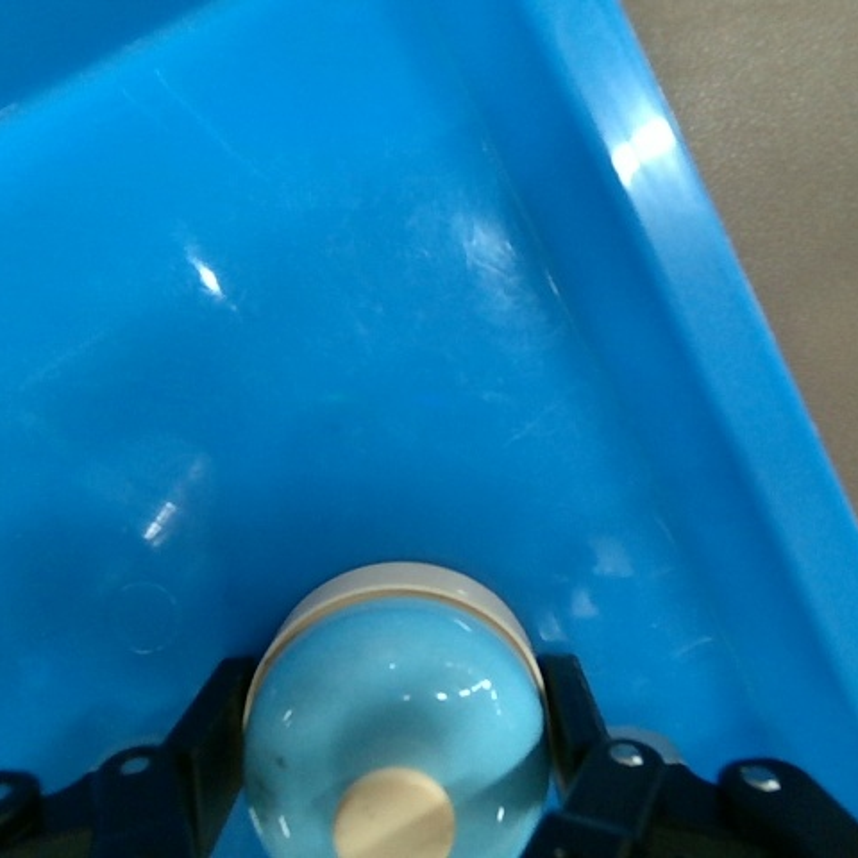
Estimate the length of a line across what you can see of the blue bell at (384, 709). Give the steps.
True size ~ 5.6 cm
Edge pixels: (245, 709), (546, 709)
Size in the image = 546 - 245 = 301 px
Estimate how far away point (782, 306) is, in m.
0.149
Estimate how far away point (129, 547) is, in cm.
15.4
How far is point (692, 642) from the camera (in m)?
0.152
